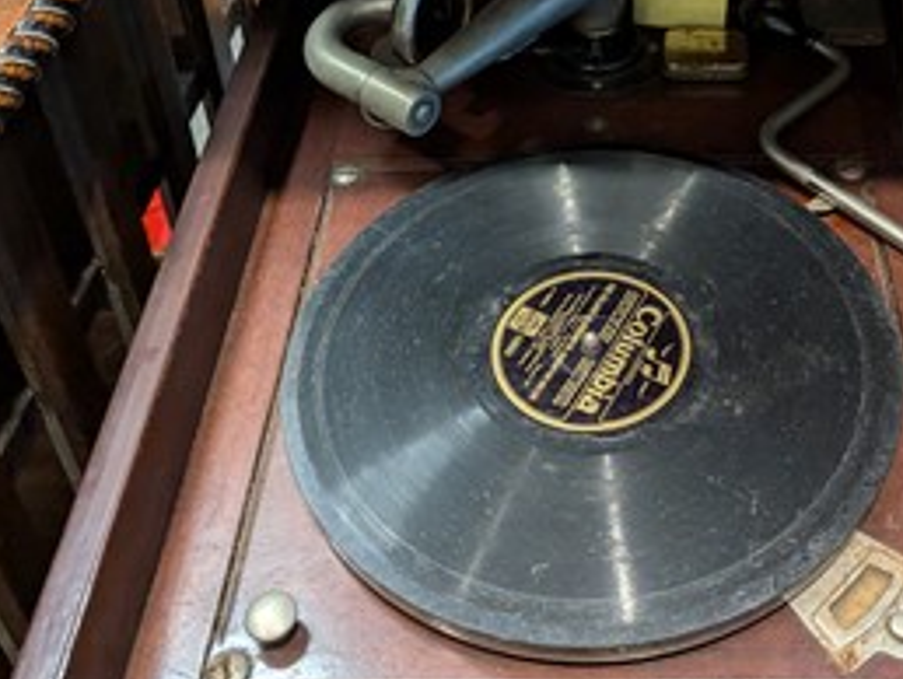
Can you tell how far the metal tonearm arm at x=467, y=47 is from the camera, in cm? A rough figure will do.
Around 85 centimeters
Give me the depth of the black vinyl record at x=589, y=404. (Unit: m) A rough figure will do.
Around 0.75 meters
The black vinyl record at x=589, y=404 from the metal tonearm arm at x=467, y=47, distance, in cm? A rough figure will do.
Around 20 centimeters
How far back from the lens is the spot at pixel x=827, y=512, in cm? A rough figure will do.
Around 70 centimeters
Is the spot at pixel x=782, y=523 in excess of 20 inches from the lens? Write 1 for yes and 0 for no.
1
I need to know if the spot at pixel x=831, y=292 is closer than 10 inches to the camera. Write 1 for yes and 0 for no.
0
